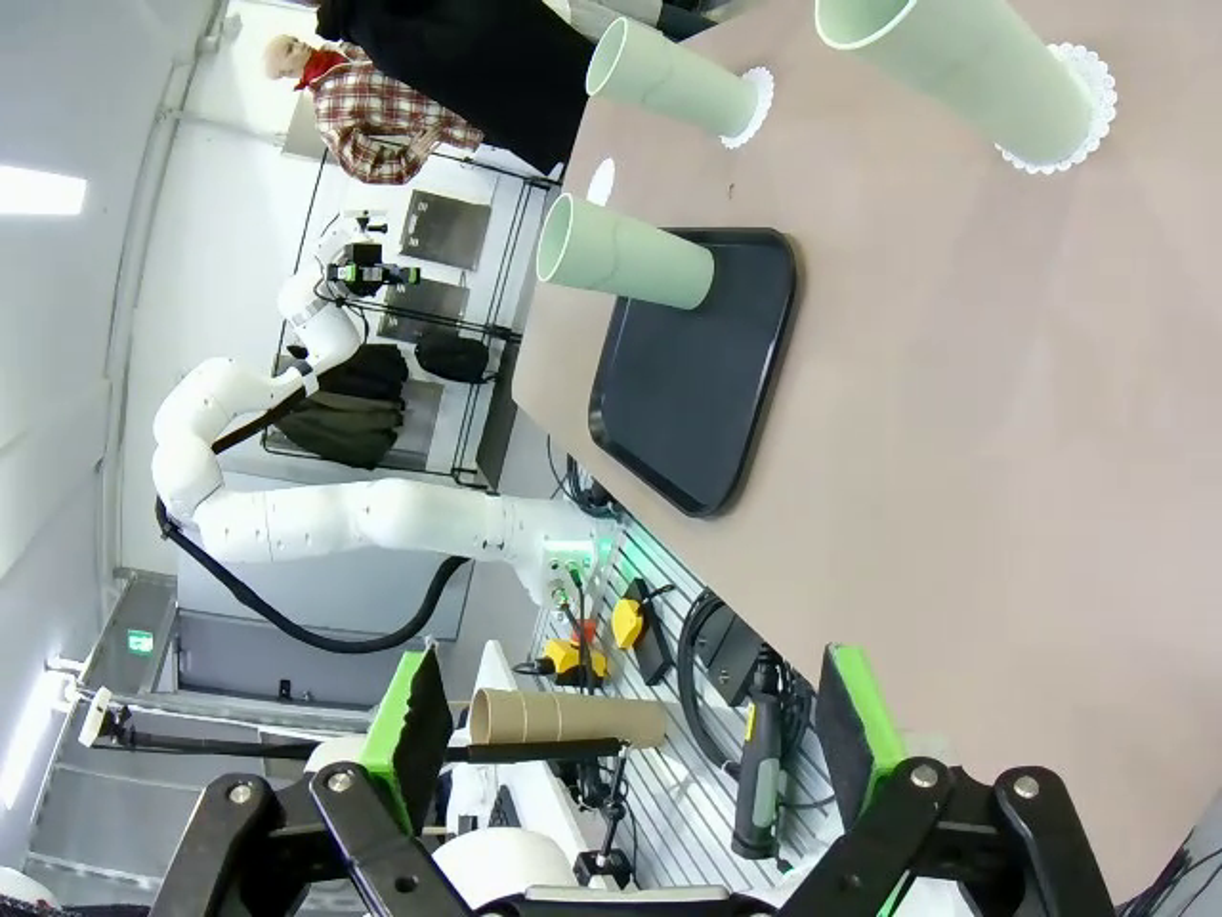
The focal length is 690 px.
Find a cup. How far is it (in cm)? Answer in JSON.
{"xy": [592, 247], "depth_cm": 59.0}
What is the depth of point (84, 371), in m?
2.949
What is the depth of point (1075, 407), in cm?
30.8
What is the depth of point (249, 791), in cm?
9.1
